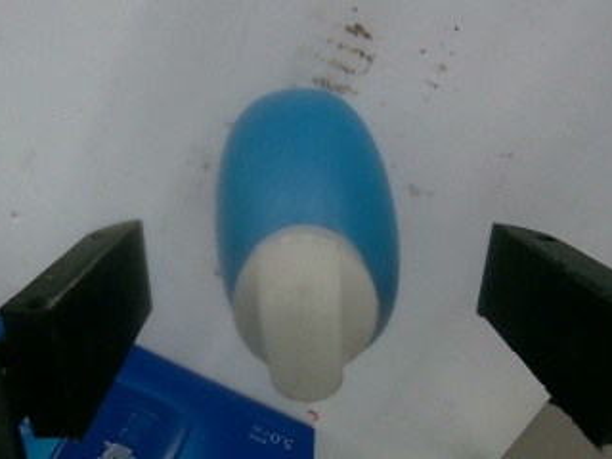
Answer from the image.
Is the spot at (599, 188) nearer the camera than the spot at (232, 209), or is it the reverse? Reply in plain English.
Going with the spot at (232, 209).
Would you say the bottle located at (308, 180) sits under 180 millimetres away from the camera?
Yep.
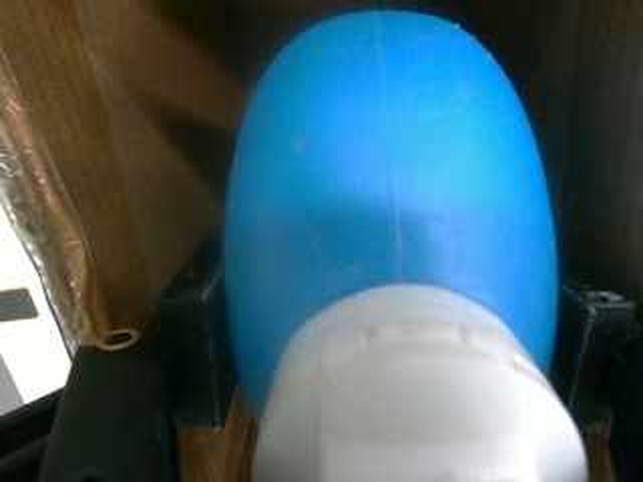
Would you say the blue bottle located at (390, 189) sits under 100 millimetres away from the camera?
Yep.
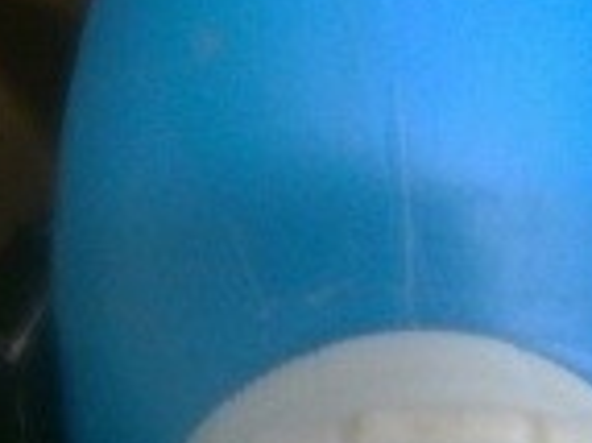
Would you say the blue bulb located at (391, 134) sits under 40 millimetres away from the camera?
Nope.
